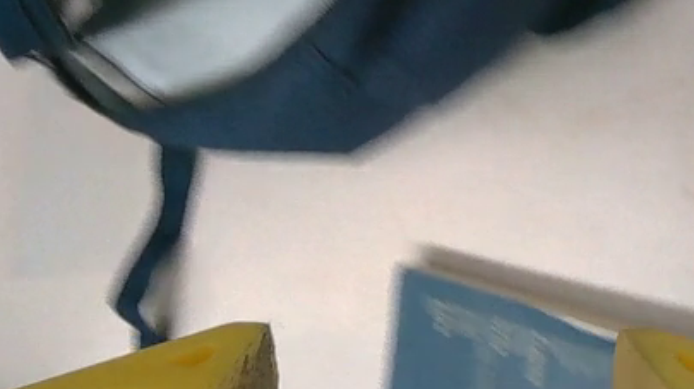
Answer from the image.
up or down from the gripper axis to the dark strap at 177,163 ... down
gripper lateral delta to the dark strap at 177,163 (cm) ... left: 14
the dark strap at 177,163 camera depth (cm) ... 34
